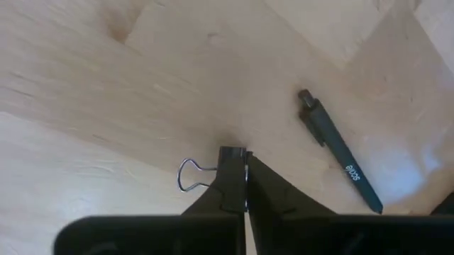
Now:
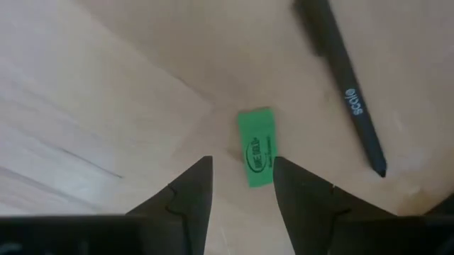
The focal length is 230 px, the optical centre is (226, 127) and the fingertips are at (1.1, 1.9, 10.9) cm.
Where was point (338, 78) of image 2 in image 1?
[338, 160]
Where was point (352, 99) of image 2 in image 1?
[351, 171]
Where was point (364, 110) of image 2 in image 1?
[361, 177]
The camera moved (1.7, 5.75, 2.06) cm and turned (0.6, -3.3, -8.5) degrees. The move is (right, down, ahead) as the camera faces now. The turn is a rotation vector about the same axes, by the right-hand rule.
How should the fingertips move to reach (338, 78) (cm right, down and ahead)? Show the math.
In image 1: (338, 160)
Lens distortion: small
Without the rotation = (338, 160) rotated by (-0.6, 3.3, 8.5) degrees = (348, 181)
Disparity in y = 181 - 78 = 103 px
Pixels from centre = 181 - 127 = 54 px
Depth = (focal length * move down - pixels from centre * move ahead) / disparity = (230 * 5.75 - 54 * 2.06) / 103 = (1322.5 - 111.24) / 103 = 1211.26 / 103 = 11.8 cm
Right of the camera = (x - centre x) * depth / focal length = (338 - 226) * 11.8 / 230 = 5.7 cm
Down from the camera = (y - centre y) * depth / focal length = (78 - 127) * 11.8 / 230 = -2.5 cm
From the fingertips = (right, down, depth) - fingertips = (5.7, -2.5, 11.8) - (1.1, 1.9, 10.9) = (4.6, -4.4, 0.9) cm
Between the fingers? no
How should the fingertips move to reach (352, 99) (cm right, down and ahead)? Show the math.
In image 1: (351, 171)
Lens distortion: small
Without the rotation = (351, 171) rotated by (-0.6, 3.3, 8.5) degrees = (361, 195)
Disparity in y = 195 - 99 = 96 px
Pixels from centre = 195 - 127 = 68 px
Depth = (focal length * move down - pixels from centre * move ahead) / disparity = (230 * 5.75 - 68 * 2.06) / 96 = (1322.5 - 140.08) / 96 = 1182.42 / 96 = 12.3 cm
Right of the camera = (x - centre x) * depth / focal length = (352 - 226) * 12.3 / 230 = 6.7 cm
Down from the camera = (y - centre y) * depth / focal length = (99 - 127) * 12.3 / 230 = -1.5 cm
From the fingertips = (right, down, depth) - fingertips = (6.7, -1.5, 12.3) - (1.1, 1.9, 10.9) = (5.6, -3.4, 1.4) cm
Between the fingers? no
